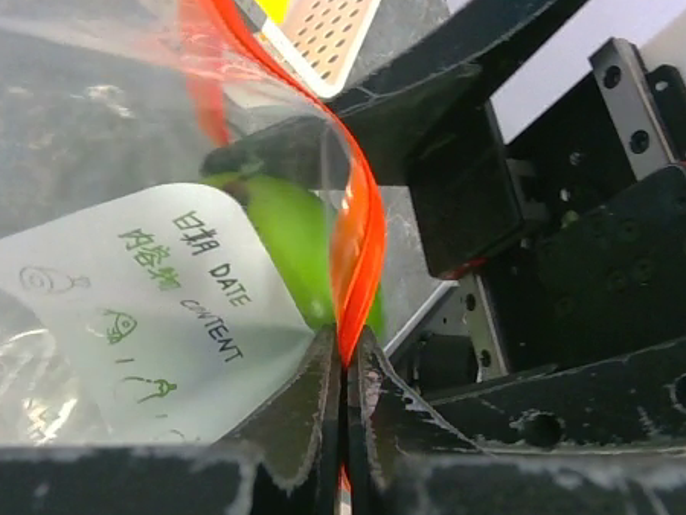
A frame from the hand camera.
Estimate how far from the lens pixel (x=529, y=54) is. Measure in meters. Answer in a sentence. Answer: Looking through the camera, pixel (x=529, y=54) is about 0.164 meters away.
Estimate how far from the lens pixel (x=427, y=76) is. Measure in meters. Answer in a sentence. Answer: Looking through the camera, pixel (x=427, y=76) is about 0.168 meters away.
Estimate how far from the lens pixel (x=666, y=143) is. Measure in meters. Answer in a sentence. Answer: Looking through the camera, pixel (x=666, y=143) is about 0.141 meters away.
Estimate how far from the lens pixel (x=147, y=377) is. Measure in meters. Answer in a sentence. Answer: Looking through the camera, pixel (x=147, y=377) is about 0.168 meters away.
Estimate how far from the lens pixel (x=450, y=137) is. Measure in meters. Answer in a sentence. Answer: Looking through the camera, pixel (x=450, y=137) is about 0.197 meters away.
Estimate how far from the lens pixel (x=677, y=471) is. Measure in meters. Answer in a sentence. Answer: Looking through the camera, pixel (x=677, y=471) is about 0.033 meters away.
